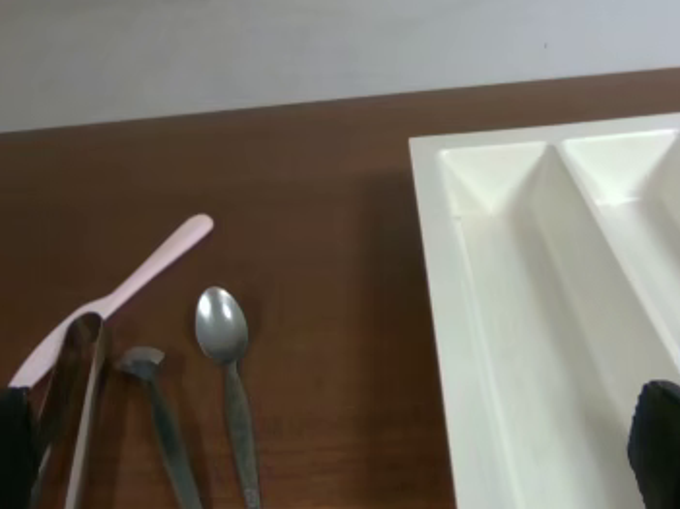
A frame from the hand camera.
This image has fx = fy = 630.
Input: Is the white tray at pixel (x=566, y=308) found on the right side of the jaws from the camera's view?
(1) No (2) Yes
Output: 2
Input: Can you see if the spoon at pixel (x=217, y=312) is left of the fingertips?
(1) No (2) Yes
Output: 2
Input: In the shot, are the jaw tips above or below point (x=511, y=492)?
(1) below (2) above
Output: 2
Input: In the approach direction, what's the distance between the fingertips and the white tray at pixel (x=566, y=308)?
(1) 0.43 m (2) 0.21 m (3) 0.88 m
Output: 2
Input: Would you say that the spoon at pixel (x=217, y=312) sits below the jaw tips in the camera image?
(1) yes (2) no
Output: 2
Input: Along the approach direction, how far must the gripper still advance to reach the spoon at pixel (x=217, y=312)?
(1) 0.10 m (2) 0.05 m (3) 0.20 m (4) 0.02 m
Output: 3
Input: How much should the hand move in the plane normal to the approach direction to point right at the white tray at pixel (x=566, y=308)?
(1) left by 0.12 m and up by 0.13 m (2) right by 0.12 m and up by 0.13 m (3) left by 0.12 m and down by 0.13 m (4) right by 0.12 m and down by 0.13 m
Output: 4
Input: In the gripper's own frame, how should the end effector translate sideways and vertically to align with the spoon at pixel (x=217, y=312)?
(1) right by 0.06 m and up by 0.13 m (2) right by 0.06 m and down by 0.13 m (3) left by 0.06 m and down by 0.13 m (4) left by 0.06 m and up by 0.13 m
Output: 3
